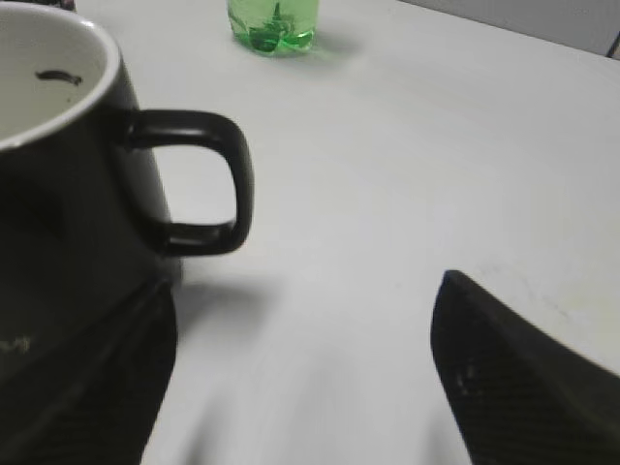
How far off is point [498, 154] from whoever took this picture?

Depth: 24 cm.

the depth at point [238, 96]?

The camera is 26 cm from point [238, 96].

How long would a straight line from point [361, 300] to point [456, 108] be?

Somewhere around 14 cm.

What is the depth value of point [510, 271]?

Looks like 18 cm.

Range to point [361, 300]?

Approximately 17 cm.

